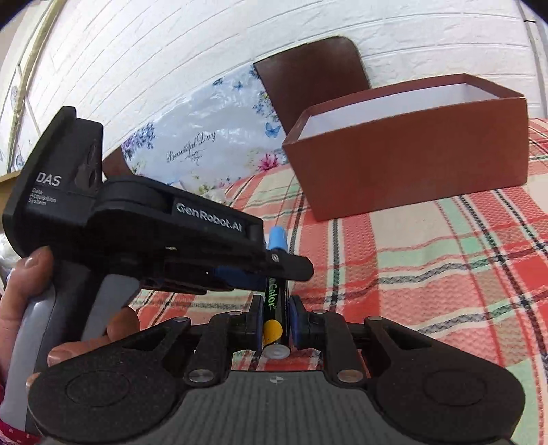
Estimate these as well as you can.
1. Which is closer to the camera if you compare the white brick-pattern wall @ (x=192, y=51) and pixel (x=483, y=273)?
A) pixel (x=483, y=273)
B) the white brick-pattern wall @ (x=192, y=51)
A
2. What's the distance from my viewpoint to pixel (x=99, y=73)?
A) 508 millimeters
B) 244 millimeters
A
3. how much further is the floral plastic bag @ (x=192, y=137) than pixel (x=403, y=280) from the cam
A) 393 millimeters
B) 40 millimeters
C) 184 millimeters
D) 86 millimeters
A
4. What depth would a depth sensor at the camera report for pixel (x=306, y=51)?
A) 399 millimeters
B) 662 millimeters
A
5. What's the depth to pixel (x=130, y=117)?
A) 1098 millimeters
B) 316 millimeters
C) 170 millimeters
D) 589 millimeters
D
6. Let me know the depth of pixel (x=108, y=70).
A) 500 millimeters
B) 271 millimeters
A
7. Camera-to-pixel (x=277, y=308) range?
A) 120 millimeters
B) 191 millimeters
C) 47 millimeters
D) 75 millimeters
A
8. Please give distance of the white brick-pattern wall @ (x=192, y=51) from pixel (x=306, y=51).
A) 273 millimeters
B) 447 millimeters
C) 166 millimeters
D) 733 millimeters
A
